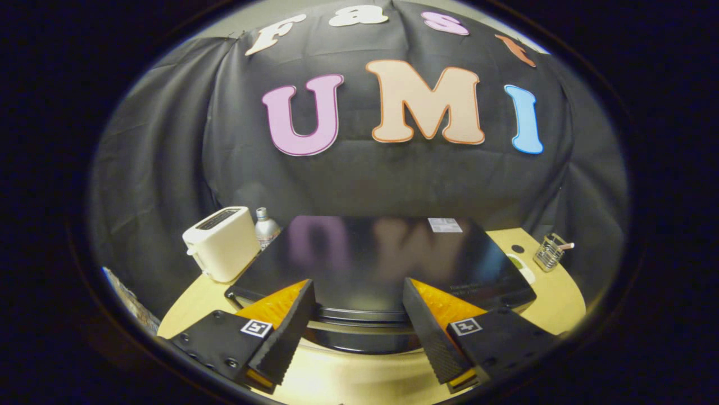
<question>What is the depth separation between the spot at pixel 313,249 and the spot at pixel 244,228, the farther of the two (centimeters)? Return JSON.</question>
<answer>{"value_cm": 21.0}</answer>
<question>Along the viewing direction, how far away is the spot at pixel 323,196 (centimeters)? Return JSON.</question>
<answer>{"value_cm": 60.3}</answer>
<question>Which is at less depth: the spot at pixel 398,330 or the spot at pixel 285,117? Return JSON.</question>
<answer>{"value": "spot at pixel 398,330"}</answer>
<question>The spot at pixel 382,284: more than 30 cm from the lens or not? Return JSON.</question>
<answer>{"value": false}</answer>
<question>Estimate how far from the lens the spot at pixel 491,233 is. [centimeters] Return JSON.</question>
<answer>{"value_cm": 57.0}</answer>
